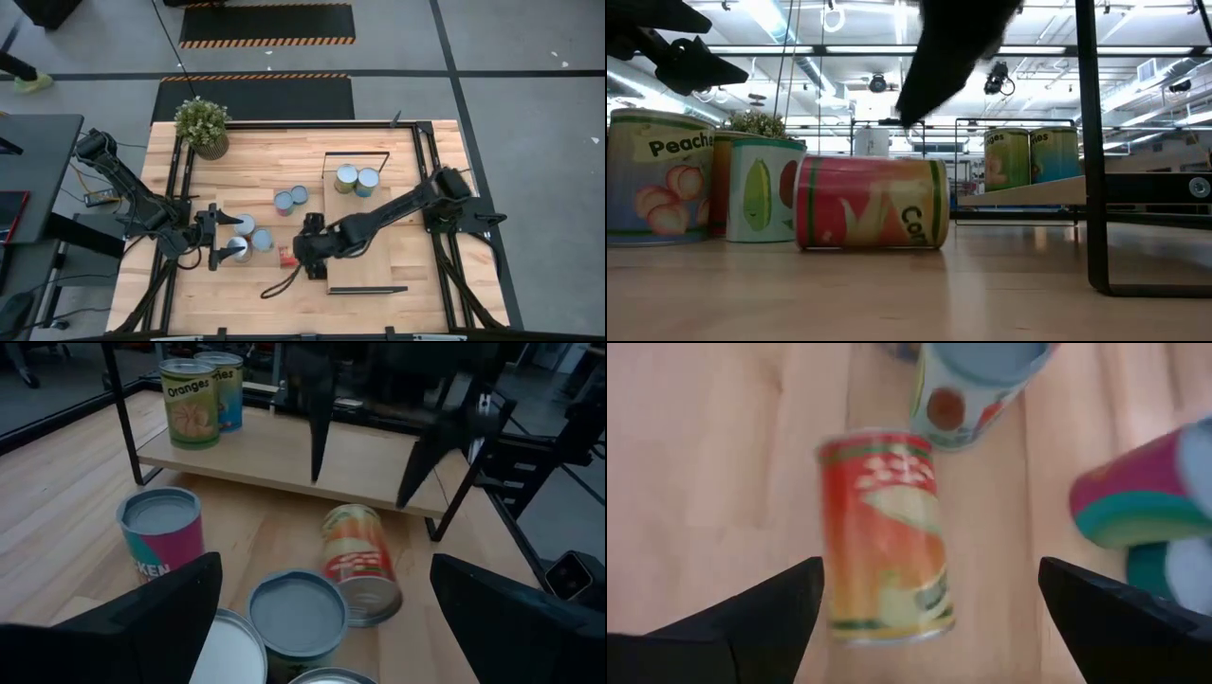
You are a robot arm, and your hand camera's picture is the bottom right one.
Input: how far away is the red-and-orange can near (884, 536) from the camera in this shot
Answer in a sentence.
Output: I'd say 13.7 centimetres.
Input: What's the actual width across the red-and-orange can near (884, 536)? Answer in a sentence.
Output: I'd say 5.5 centimetres.
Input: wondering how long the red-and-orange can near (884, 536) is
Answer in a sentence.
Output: I'd guess 9.4 centimetres.
